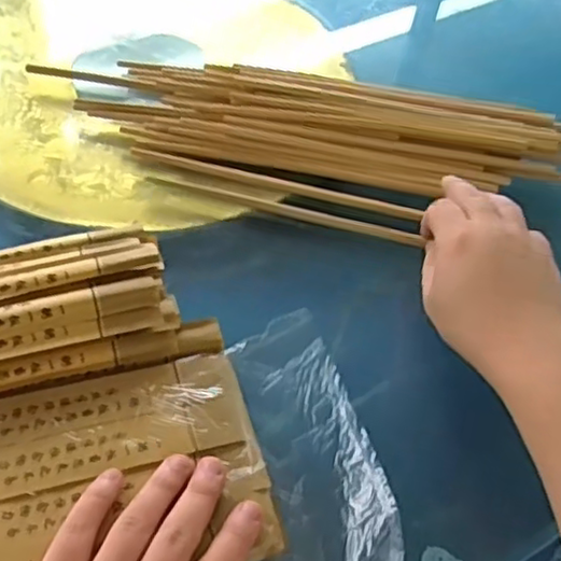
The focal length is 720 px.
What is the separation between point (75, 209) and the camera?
1.789 feet

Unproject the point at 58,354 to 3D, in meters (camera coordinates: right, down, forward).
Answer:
(-0.130, 0.043, 0.413)

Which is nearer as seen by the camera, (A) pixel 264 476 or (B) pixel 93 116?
(A) pixel 264 476

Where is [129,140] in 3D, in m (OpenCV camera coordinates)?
(-0.119, -0.110, 0.573)

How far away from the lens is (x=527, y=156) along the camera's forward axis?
0.58 metres

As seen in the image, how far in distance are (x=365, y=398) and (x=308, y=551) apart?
13.3cm

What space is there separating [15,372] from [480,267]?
281 mm

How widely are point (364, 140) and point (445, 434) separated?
0.792 feet

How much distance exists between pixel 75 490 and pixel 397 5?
59.1 cm

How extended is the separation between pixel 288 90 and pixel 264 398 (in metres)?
0.27

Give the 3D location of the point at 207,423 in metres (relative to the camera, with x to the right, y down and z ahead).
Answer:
(-0.042, 0.082, 0.405)

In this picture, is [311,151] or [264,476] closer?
[264,476]

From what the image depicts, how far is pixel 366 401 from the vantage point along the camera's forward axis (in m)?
0.48

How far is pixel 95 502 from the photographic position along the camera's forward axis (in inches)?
14.11

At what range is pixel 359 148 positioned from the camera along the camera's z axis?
0.58 m

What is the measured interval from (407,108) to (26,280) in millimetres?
333

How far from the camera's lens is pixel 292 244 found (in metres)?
0.54

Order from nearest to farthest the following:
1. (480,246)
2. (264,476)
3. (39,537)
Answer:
(39,537) < (264,476) < (480,246)

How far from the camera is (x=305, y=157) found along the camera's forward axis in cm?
57.6

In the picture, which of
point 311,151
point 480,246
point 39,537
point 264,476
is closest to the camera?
point 39,537

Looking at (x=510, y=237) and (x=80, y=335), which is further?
(x=510, y=237)

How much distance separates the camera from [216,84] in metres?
0.59

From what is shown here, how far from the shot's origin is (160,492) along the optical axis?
36.6 cm
